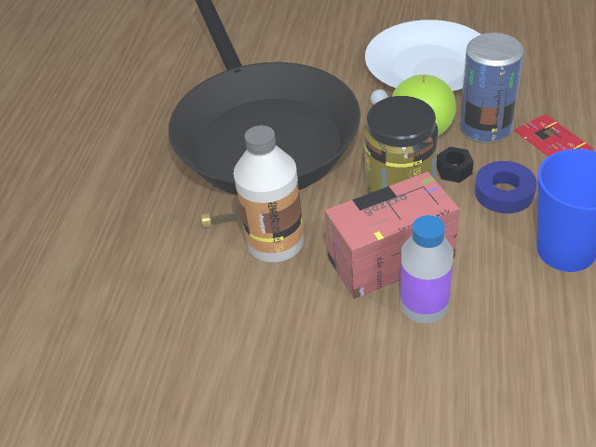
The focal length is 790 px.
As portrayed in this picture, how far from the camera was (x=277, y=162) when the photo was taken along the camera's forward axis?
2.606ft

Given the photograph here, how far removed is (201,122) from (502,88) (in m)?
0.387

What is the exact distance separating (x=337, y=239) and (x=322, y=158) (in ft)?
0.654

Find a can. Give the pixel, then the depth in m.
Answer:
(491,87), 0.917 m

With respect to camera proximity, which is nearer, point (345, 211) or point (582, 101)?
point (345, 211)

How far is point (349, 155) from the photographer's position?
38.85 inches

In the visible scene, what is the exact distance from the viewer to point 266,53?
1.158 meters

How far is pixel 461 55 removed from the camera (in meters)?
1.109

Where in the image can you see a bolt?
[221,218]

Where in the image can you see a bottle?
(268,197)

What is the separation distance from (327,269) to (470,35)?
0.463 m

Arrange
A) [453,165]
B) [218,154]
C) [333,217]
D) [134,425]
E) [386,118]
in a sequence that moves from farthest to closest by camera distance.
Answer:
[218,154]
[453,165]
[386,118]
[333,217]
[134,425]

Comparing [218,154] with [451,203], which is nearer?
[451,203]

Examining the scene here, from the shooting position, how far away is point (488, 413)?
72.2cm

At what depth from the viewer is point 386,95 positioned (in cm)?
103.5

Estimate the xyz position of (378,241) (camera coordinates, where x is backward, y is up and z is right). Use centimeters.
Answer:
(-78.0, -1.8, 8.0)

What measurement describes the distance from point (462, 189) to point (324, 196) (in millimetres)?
164

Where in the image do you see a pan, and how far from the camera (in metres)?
(262, 98), 1.074 metres

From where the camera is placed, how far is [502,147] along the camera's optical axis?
3.194 feet

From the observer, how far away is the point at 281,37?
1.184 m

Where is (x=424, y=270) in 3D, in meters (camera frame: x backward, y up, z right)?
(-0.740, -0.044, 0.119)
